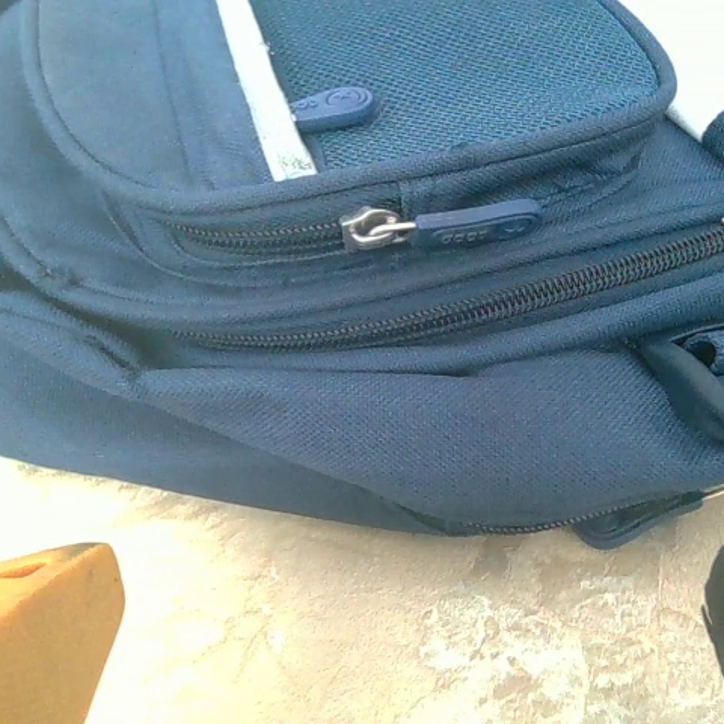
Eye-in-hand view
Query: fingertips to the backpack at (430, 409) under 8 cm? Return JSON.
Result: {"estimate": true}
